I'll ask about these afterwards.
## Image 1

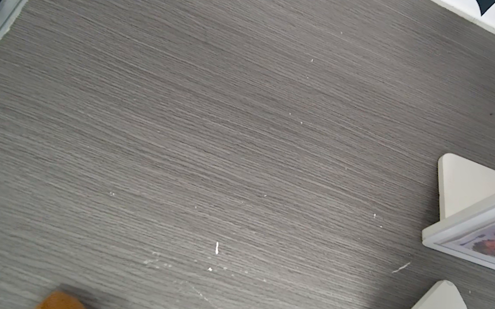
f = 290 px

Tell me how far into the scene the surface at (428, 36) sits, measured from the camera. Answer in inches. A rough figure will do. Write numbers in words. fourteen inches
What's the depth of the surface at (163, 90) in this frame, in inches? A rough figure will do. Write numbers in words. twelve inches
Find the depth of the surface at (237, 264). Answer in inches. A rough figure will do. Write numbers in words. ten inches
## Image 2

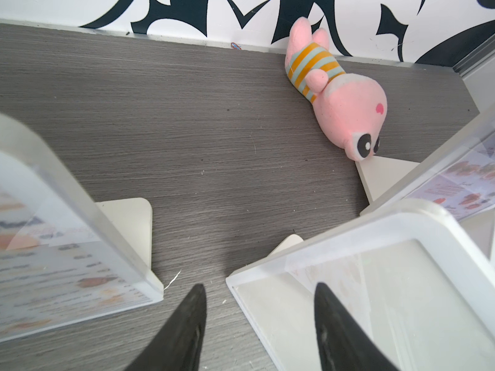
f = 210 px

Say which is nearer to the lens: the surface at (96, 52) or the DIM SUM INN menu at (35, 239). the DIM SUM INN menu at (35, 239)
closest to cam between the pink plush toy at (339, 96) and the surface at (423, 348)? the surface at (423, 348)
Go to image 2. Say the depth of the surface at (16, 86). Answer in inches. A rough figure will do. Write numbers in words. ten inches
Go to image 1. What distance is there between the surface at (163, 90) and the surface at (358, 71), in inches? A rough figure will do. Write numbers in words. eight inches
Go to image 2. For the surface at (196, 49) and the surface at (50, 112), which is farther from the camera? the surface at (196, 49)
